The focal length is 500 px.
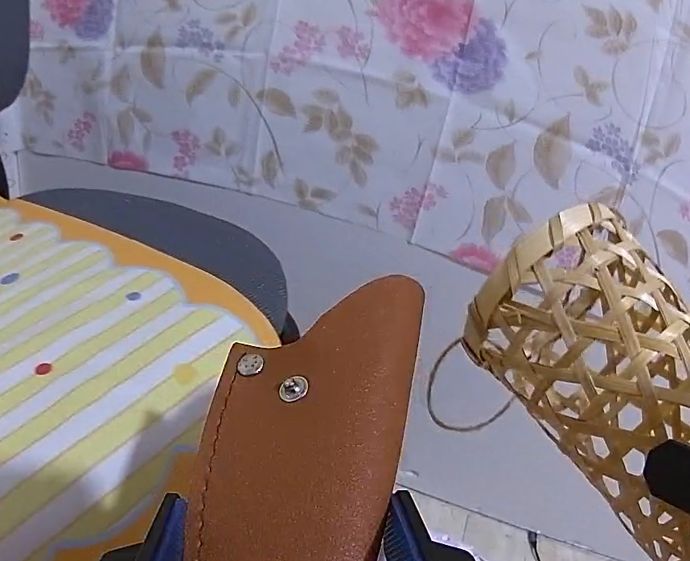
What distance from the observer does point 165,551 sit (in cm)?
8.5

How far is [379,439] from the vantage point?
0.118 metres

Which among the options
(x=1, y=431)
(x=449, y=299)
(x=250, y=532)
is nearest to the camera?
(x=250, y=532)

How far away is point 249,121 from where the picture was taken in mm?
592

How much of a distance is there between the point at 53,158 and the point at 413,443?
2.417ft

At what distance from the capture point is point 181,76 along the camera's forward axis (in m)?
0.587

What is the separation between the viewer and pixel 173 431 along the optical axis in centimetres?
22.1

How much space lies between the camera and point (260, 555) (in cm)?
9.9

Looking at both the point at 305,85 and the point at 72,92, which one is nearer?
the point at 305,85

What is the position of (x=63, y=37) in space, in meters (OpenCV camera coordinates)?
(-0.396, -0.391, 0.596)

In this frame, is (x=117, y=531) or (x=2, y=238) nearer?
(x=117, y=531)

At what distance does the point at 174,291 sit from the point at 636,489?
0.879 feet

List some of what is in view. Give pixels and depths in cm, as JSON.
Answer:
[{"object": "basket", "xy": [618, 382], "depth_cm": 14.1}, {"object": "brown leather sheath", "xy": [304, 511], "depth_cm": 10.6}]

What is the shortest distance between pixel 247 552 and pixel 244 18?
58.8cm

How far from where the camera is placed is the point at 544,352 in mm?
159

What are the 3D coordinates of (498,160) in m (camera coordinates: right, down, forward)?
(0.172, -0.139, 0.530)

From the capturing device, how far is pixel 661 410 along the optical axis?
0.132m

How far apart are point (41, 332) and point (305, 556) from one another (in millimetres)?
222
